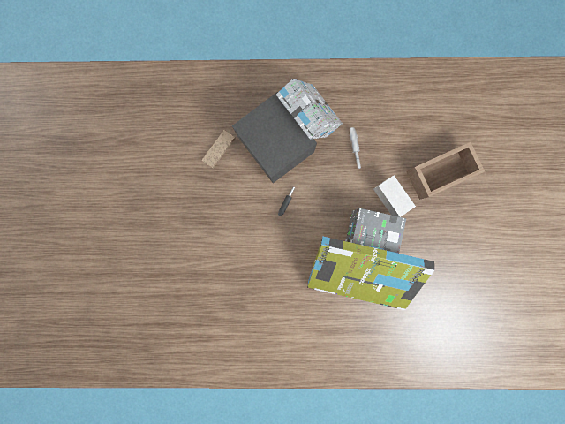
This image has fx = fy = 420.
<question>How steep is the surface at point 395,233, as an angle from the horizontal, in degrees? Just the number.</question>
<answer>0</answer>
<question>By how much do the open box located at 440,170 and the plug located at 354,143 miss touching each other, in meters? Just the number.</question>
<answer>0.079</answer>
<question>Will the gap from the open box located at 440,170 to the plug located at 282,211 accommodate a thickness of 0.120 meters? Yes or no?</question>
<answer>Yes.</answer>
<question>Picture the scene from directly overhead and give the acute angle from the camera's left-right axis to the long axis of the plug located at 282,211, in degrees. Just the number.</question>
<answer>64</answer>
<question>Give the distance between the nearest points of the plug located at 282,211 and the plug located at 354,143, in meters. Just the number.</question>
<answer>0.113</answer>
